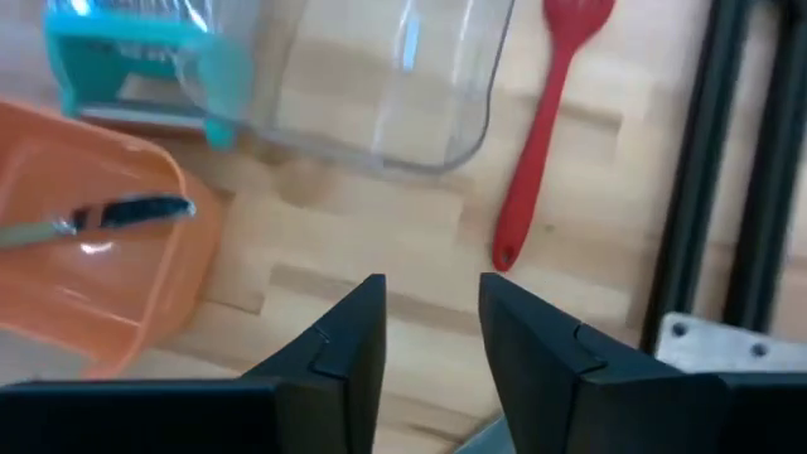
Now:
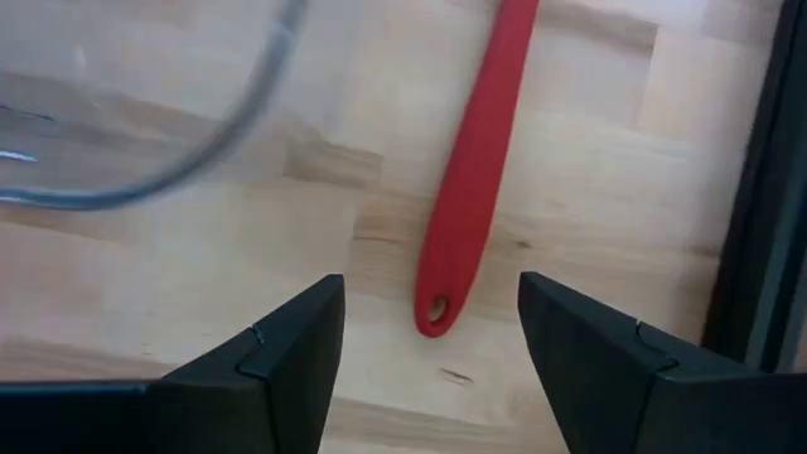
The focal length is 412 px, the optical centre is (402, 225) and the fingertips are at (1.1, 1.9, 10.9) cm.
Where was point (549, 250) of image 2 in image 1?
[564, 231]
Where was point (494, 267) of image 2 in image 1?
[534, 239]
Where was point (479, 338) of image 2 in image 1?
[526, 275]
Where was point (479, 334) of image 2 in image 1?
[526, 273]
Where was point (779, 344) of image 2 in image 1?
[684, 298]
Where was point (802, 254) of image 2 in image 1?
[695, 243]
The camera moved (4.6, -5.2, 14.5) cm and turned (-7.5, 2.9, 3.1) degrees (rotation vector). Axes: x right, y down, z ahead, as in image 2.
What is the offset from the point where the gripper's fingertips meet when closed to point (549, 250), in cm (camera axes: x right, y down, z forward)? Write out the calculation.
Same point in image 1: (564, 231)
Lens distortion: small
Without the rotation = (564, 231) rotated by (7.5, -2.9, -3.1) degrees = (540, 169)
Shift in y = 169 − 250 = -81 px
Pixels from centre = 169 − 225 = -56 px
Depth = (focal length × move down − pixels from centre × move ahead) ÷ shift = (412 × (-5.2) − (-56) × 14.5) ÷ (-81) = (-2142.4 − (-812)) ÷ (-81) = -1330.4 ÷ (-81) = 16.4 cm
Right of the camera = (x − centre x) × depth ÷ focal length = (549 − 402) × 16.4 ÷ 412 = 5.9 cm
Down from the camera = (y − centre y) × depth ÷ focal length = (250 − 225) × 16.4 ÷ 412 = 1.0 cm
Offset = (right, down, depth) − fingertips = (5.9, 1.0, 16.4) − (1.1, 1.9, 10.9) = (4.8, -0.9, 5.5) cm
Between the fingers? no
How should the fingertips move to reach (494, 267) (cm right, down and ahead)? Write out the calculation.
Same point in image 1: (534, 239)
Lens distortion: small
Without the rotation = (534, 239) rotated by (7.5, -2.9, -3.1) degrees = (511, 179)
Shift in y = 179 − 267 = -88 px
Pixels from centre = 179 − 225 = -46 px
Depth = (focal length × move down − pixels from centre × move ahead) ÷ shift = (412 × (-5.2) − (-46) × 14.5) ÷ (-88) = (-2142.4 − (-667)) ÷ (-88) = -1475.4 ÷ (-88) = 16.8 cm
Right of the camera = (x − centre x) × depth ÷ focal length = (494 − 402) × 16.8 ÷ 412 = 3.8 cm
Down from the camera = (y − centre y) × depth ÷ focal length = (267 − 225) × 16.8 ÷ 412 = 1.7 cm
Offset = (right, down, depth) − fingertips = (3.8, 1.7, 16.8) − (1.1, 1.9, 10.9) = (2.7, -0.2, 5.9) cm
Between the fingers? no
